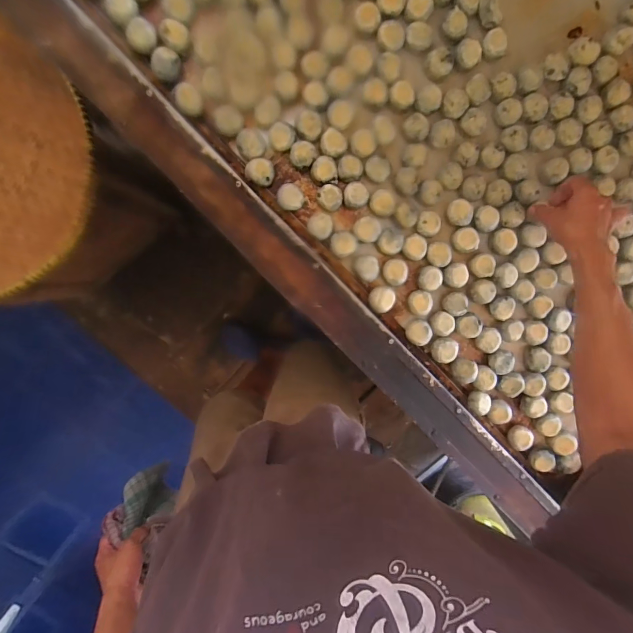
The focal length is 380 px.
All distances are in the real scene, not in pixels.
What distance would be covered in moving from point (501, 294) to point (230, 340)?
100.0 cm

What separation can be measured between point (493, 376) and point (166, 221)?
112.2 cm

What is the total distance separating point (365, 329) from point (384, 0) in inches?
17.92

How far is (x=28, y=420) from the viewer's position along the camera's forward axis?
1568mm

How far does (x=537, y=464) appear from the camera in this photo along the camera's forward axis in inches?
25.26

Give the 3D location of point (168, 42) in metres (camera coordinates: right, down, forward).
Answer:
(-0.201, -0.373, 0.515)

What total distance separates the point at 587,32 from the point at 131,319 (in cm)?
139.4

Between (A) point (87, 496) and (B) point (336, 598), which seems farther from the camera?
(A) point (87, 496)

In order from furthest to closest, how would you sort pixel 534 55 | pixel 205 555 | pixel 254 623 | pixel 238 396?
pixel 238 396
pixel 534 55
pixel 205 555
pixel 254 623

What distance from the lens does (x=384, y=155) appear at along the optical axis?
0.55 meters

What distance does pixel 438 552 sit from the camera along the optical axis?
264 millimetres

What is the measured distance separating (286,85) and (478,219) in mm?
345

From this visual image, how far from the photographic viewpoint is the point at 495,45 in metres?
0.53

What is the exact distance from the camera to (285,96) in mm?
533

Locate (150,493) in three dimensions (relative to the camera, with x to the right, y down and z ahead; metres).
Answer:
(-0.286, 0.306, 0.654)

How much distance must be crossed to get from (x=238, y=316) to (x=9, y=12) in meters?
1.01

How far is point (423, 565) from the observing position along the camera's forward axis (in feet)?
0.84

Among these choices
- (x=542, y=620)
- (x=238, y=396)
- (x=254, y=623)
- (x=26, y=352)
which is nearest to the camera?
(x=542, y=620)

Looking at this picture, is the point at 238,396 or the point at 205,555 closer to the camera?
the point at 205,555

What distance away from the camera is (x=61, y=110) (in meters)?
0.70

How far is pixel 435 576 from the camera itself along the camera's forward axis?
24.3cm

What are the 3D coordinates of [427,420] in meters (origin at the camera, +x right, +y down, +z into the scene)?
(0.165, 0.154, 0.562)
